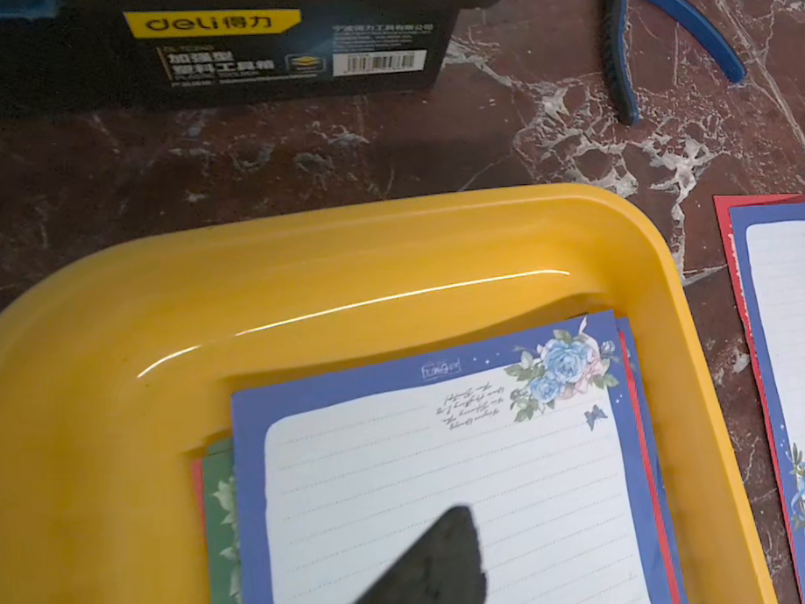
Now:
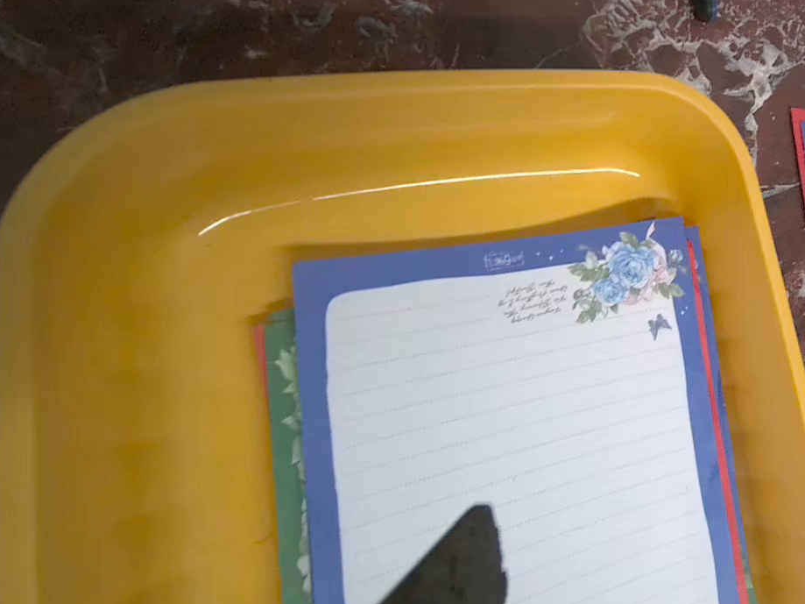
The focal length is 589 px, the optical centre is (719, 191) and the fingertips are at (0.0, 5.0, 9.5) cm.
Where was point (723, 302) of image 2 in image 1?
[655, 386]
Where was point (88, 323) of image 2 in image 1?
[26, 475]
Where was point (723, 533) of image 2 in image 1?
out of view
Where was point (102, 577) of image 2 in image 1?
out of view
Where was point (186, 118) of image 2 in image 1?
[131, 272]
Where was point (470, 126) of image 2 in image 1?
[404, 247]
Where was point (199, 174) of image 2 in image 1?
[141, 319]
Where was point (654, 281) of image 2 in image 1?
[589, 374]
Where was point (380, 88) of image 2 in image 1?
[317, 225]
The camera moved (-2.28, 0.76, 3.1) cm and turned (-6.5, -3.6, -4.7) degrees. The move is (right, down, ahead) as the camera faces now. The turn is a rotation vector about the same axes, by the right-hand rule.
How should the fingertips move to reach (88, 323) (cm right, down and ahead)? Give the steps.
Match in image 1: (26, 475)
Lens distortion: small
Without the rotation = (26, 475) rotated by (6.5, 3.6, 4.7) degrees = (117, 332)
Parallax in x = 117 - 88 = 29 px
Pixels from centre = 117 - 719 = -602 px
Depth = (focal length · move right - pixels from centre · move ahead) / parallax = (589 · (-2.28) - (-602) · 3.1) / 29 = (-1342.92 - (-1866.2)) / 29 = 523.28 / 29 = 18.0 cm
Right of the camera ≈ -19.4 cm
Down from the camera ≈ 3.8 cm
From the fingertips = (right, down, depth) - fingertips = (-19.4, 3.8, 18.0) - (0.0, 5.0, 9.5) = (-19.4, -1.2, 8.5) cm
Is that point where the fingertips would close? no
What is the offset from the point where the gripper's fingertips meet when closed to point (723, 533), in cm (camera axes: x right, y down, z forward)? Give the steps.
Match in image 1: out of view, so can't triangulate
Estimated depth ≈ 28.9 cm
Right of the camera ≈ 0.2 cm
Down from the camera ≈ 15.7 cm
From the fingertips = (right, down, depth) - fingertips = (0.2, 15.7, 28.9) - (0.0, 5.0, 9.5) = (0.2, 10.7, 19.4) cm
Is that point where the fingertips would close? no
